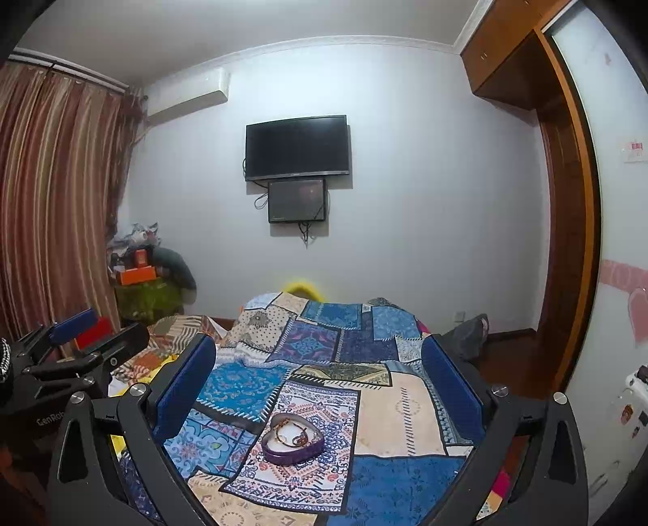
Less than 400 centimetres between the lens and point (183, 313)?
yes
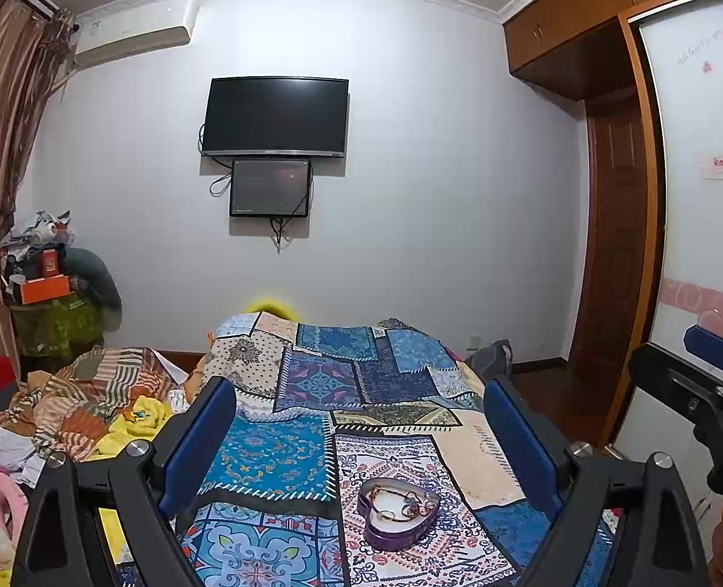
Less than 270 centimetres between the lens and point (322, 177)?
yes
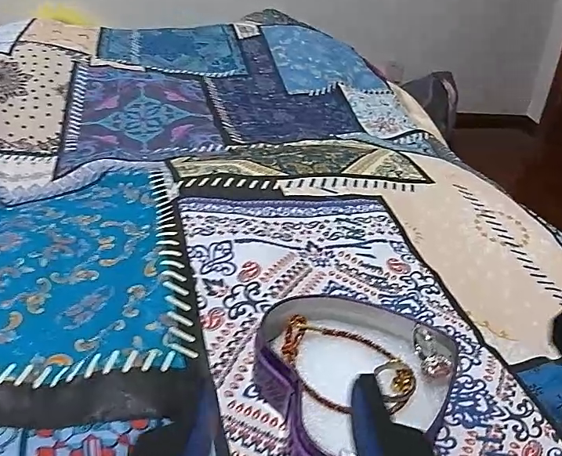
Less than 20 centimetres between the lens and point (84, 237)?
no
